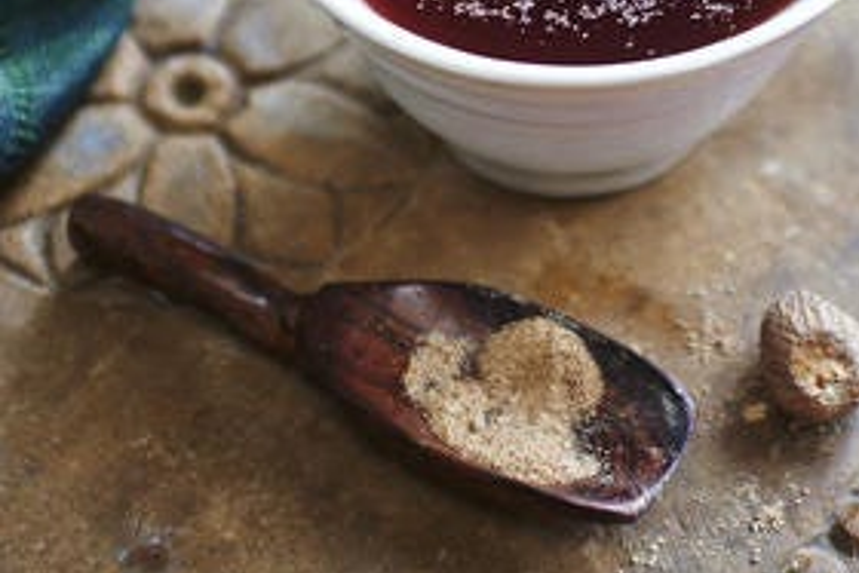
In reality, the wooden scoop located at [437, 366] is 2 cm wide.
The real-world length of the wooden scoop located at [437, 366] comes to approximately 9 cm.
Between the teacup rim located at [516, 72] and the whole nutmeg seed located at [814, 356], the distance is 6 cm.
